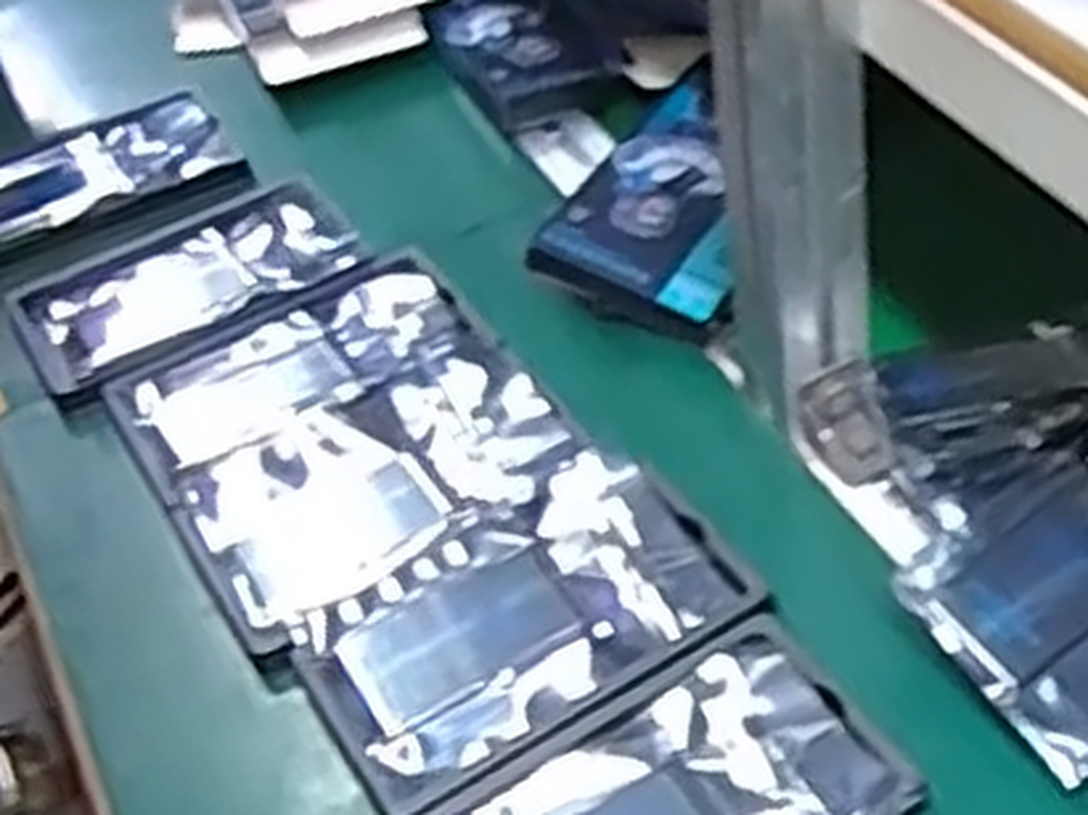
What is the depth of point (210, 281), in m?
0.81
